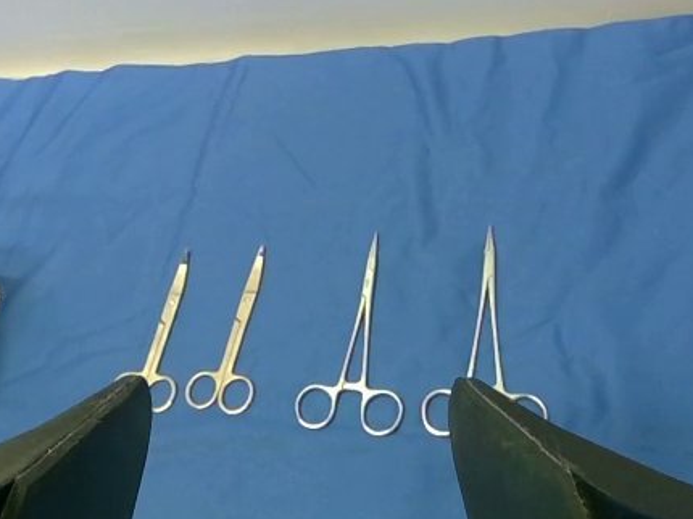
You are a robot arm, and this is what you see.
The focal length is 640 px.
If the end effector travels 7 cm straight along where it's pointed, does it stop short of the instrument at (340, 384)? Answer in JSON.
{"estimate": true}
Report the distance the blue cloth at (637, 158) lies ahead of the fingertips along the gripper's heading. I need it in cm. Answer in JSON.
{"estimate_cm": 29.0}
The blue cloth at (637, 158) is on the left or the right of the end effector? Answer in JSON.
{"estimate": "right"}
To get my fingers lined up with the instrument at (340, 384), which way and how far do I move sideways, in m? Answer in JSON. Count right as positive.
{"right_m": 0.031}
